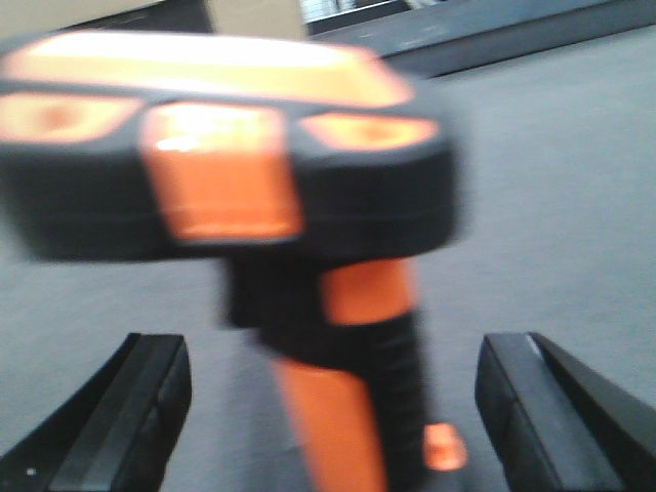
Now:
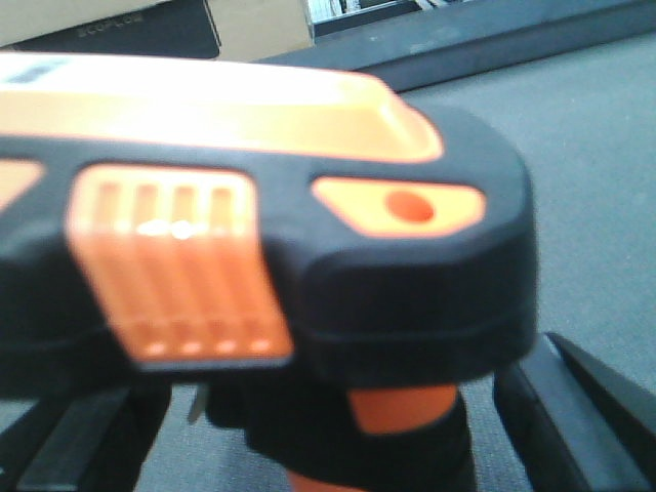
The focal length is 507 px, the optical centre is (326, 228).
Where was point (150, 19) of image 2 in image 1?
[150, 17]
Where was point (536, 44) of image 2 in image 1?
[519, 42]
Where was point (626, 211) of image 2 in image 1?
[591, 191]
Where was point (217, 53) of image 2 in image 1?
hidden
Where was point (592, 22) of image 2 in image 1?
[572, 20]
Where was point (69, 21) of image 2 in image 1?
[72, 18]
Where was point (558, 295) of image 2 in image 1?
[526, 263]
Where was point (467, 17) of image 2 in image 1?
[454, 16]
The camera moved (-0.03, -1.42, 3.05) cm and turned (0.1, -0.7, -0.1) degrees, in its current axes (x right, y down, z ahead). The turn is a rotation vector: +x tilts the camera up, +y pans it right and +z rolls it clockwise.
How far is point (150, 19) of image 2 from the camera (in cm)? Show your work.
In image 1: (150, 17)
Lens distortion: small
Corrected for the turn = (150, 17) rotated by (-0.1, 0.7, 0.1) degrees = (157, 19)
Disparity in x = 157 - 150 = 7 px, too small to triangulate
Depth by eye ~ 64.5 cm
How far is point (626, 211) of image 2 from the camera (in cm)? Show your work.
In image 1: (591, 191)
Lens distortion: small
Corrected for the turn = (591, 191) rotated by (-0.1, 0.7, 0.1) degrees = (599, 192)
Disparity in x = 599 - 626 = -27 px
Pixels from centre = 599 - 326 = 273 px
Depth = (focal length * move right - pixels from centre * move ahead) / disparity = (507 * (-0.03) - 273 * 3.05) / (-27) = (-15.21 - 832.65) / (-27) = -847.86 / (-27) = 31.4 cm
